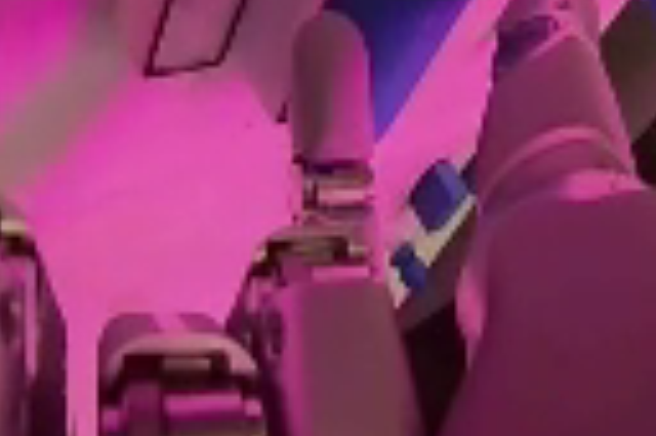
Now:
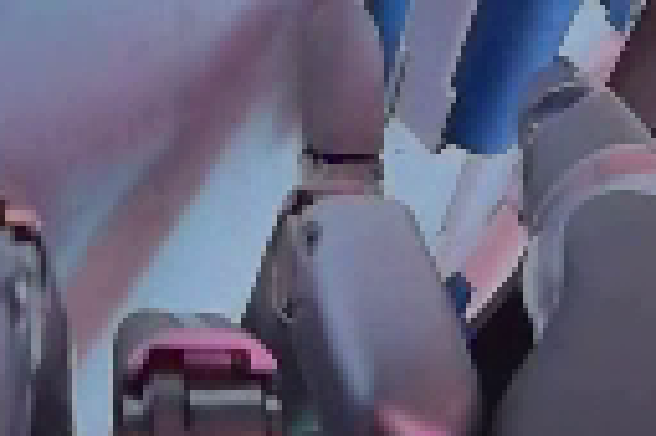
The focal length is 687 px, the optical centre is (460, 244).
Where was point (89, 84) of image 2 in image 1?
out of view
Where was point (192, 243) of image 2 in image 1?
out of view
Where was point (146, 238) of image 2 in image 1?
out of view
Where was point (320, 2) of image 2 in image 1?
out of view
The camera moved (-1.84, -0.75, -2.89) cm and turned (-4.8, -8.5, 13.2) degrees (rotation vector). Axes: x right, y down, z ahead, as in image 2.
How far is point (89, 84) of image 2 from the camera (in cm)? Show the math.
Match in image 1: out of view, so can't triangulate
Estimated depth ≈ 9.8 cm
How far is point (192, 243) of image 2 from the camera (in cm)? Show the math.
Match in image 1: out of view, so can't triangulate
Estimated depth ≈ 14.7 cm
